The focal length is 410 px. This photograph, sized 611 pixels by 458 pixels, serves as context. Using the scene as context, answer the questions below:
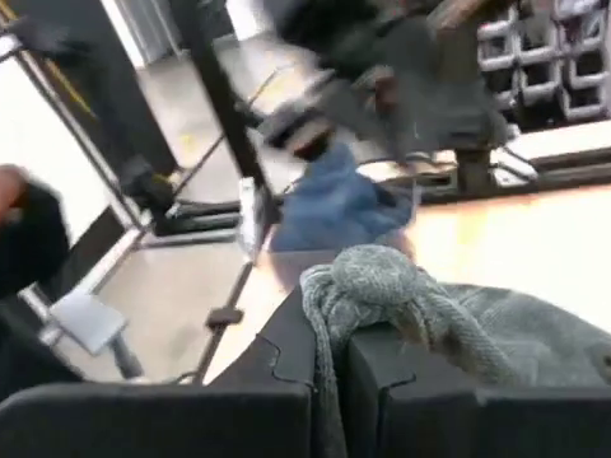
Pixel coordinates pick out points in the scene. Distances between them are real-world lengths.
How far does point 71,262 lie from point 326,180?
233.1 centimetres

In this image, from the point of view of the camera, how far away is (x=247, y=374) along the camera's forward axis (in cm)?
6.0

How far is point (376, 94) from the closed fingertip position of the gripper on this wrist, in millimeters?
194

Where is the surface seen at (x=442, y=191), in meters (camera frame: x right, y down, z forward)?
(0.224, -0.062, 0.691)

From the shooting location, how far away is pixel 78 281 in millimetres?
2393

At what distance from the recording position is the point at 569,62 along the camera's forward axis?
1948 mm

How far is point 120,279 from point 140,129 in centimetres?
121.7

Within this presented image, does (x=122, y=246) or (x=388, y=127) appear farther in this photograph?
(x=122, y=246)

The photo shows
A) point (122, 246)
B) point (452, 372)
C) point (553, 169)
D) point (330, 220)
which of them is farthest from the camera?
point (122, 246)

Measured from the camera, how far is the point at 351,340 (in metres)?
0.07

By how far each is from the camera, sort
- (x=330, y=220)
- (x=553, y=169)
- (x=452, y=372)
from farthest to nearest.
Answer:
(x=553, y=169)
(x=330, y=220)
(x=452, y=372)

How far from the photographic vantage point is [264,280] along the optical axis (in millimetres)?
667

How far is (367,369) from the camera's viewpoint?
65 mm

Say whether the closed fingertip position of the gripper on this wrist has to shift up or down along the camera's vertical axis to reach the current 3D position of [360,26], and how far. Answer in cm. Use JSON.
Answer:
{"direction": "up", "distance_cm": 14.5}

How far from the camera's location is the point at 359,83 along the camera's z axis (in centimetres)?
26.6

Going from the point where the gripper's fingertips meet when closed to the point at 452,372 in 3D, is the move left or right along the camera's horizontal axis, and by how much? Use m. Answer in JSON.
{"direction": "right", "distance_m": 0.020}

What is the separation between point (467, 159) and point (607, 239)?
0.682 ft

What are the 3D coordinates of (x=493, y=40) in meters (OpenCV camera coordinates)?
(0.859, -0.869, 1.943)

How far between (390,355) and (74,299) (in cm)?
103.0

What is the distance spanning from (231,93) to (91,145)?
2.26 m

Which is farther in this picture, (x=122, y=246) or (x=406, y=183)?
(x=122, y=246)

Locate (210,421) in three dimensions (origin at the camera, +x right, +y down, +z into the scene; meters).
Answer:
(-0.008, 0.016, 0.033)

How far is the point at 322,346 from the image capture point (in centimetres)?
7.5

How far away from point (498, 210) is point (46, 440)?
684 mm

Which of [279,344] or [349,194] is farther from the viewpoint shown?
[349,194]

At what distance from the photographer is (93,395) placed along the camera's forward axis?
0.108 ft

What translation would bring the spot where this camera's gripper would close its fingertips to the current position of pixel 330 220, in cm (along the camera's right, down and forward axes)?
(2.6, -2.9, 37.7)
